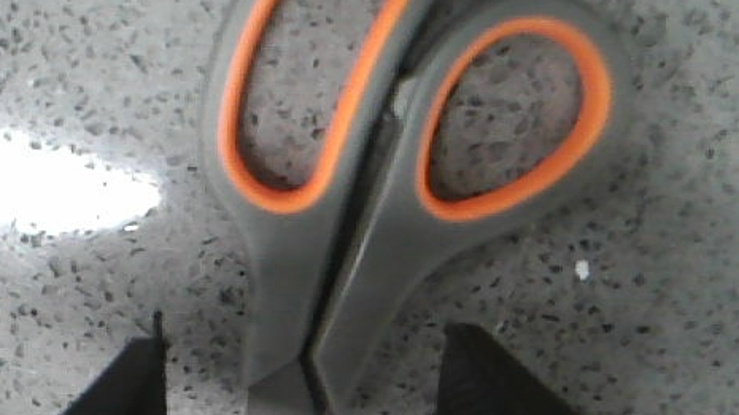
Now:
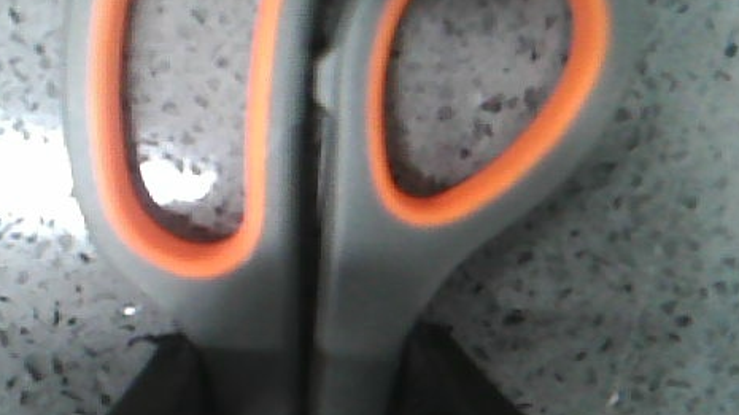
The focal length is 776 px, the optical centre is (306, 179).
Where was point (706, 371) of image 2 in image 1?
[570, 311]
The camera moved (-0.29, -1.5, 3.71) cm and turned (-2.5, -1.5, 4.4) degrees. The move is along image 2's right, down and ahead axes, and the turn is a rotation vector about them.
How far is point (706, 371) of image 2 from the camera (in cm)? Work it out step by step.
In image 1: (570, 311)
Lens distortion: small
Corrected for the turn = (570, 311) rotated by (2.5, 1.5, -4.4) degrees = (599, 256)
Parallax in y = 256 - 371 = -115 px
Pixels from centre = 256 - 179 = 77 px
Depth = (focal length * move down - pixels from centre * move ahead) / parallax = (776 * (-1.5) - 77 * 3.71) / (-115) = (-1164 - 285.67) / (-115) = -1449.67 / (-115) = 12.6 cm
